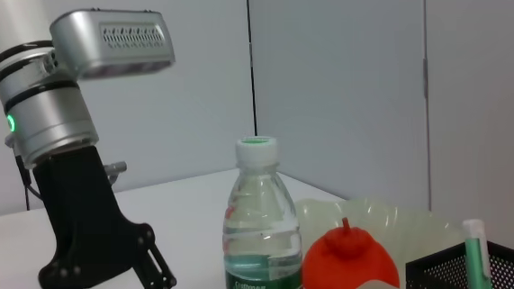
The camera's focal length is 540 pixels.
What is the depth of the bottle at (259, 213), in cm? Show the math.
True size ~ 5.3 cm
Edges: (225, 213), (295, 213)
Size in pixels = 295 - 225 = 70 px
Depth = focal length * true size / size in pixels = 540 * 5.3 / 70 = 40.9 cm
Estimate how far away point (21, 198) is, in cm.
84.8
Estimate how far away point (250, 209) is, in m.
0.400
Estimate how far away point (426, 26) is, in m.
0.641
